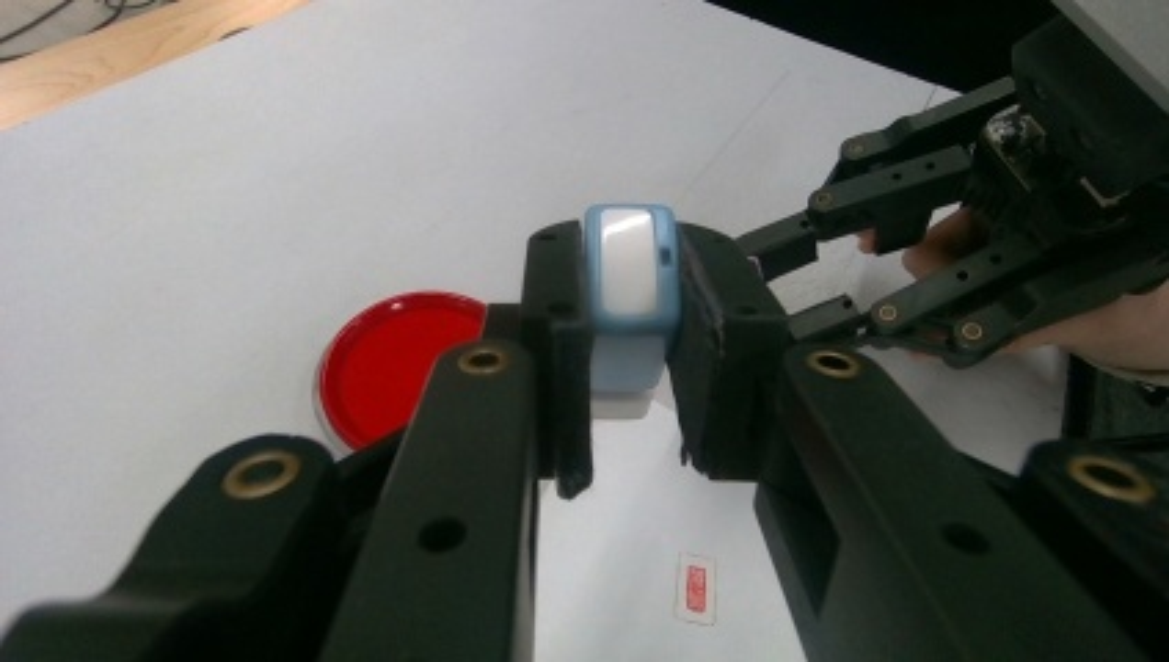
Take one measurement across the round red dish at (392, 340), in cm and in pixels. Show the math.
Actual span: about 6.8 cm
Edges: (332, 428), (442, 293)
Span in pixels = sqrt((442 - 332)^2 + (428 - 293)^2) = 174 px
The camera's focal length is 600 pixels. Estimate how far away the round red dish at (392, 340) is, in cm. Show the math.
Distance = focal length * actual span / span in pixels = 600 * 6.8 / 174 = 23.4 cm
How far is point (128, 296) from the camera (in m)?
0.245
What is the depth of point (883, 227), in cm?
20.6
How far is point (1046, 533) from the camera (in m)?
0.061
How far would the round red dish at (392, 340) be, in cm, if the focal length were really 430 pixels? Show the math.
Distance = focal length * actual span / span in pixels = 430 * 6.8 / 174 = 16.8 cm
